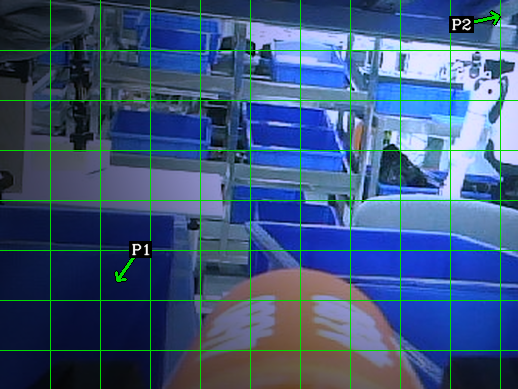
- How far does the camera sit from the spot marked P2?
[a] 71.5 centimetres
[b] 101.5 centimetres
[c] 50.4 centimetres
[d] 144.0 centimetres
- [b] 101.5 centimetres
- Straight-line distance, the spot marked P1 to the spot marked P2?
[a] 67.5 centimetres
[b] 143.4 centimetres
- [a] 67.5 centimetres
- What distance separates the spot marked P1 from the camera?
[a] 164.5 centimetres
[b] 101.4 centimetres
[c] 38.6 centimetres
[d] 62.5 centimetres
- [d] 62.5 centimetres
